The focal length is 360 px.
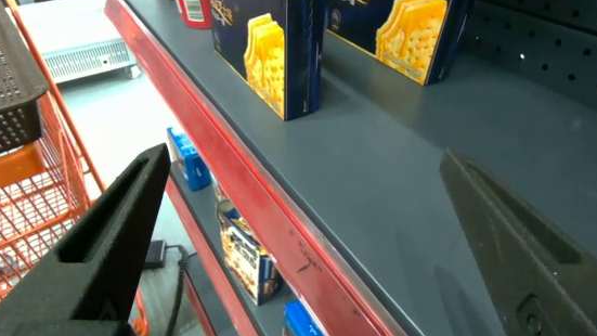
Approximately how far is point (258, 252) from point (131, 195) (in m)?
0.370

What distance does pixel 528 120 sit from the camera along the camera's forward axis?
29.4 cm

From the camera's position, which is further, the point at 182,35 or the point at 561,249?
the point at 182,35

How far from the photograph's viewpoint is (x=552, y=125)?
0.951ft

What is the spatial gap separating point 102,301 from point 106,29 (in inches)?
69.59

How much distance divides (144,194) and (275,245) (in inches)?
6.02

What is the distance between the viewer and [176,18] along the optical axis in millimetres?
437

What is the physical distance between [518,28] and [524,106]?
0.081 m

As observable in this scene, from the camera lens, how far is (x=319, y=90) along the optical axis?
29.9cm

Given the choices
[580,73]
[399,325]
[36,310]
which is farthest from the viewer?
[580,73]

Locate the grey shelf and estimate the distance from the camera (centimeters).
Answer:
[392, 168], 25.4 centimeters

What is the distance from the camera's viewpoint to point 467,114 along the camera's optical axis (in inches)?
11.82

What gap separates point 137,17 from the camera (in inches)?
16.91

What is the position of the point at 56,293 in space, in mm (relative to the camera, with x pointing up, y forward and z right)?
(-24, 65, -46)

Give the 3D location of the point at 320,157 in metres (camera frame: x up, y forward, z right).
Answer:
(0.007, 0.263, 0.016)

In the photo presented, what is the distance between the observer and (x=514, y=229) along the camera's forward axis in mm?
87

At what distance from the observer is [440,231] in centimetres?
21.3

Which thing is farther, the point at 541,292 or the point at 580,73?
the point at 580,73
